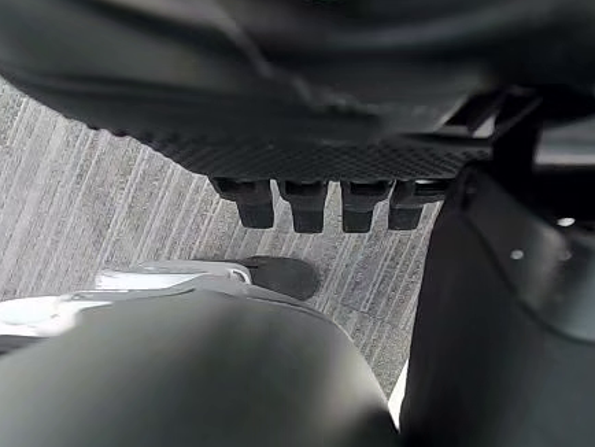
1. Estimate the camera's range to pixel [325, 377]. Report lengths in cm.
About 7.6 cm from the camera.
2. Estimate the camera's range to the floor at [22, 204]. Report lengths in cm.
About 62.6 cm from the camera.
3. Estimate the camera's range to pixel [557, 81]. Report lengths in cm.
About 4.7 cm from the camera.
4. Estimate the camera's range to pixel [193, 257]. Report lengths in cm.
About 62.9 cm from the camera.
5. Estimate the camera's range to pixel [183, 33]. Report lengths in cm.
About 4.9 cm from the camera.
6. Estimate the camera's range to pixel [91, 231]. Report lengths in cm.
About 62.6 cm from the camera.
